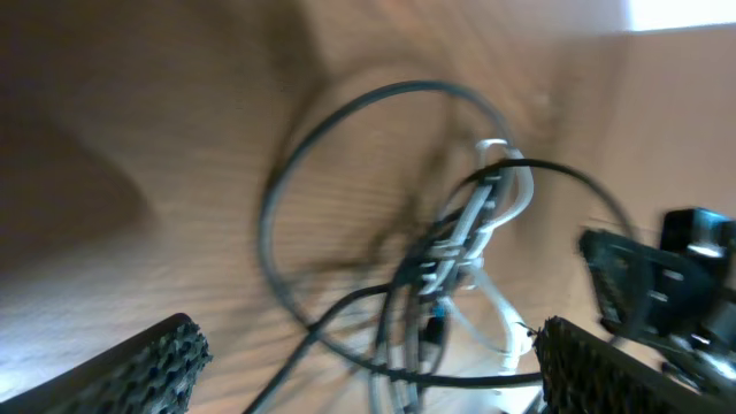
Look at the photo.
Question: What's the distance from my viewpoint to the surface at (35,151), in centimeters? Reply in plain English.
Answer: The estimated depth of the surface at (35,151) from the camera is 9.2 centimetres.

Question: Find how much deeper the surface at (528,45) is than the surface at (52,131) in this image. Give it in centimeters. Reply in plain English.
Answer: The distance from the camera to the surface at (528,45) minus the distance to the surface at (52,131) comes out to 23.7 centimetres.

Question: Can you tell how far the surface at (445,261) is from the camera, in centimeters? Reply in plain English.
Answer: Along the camera's viewing axis, the surface at (445,261) is 22.5 centimetres out.

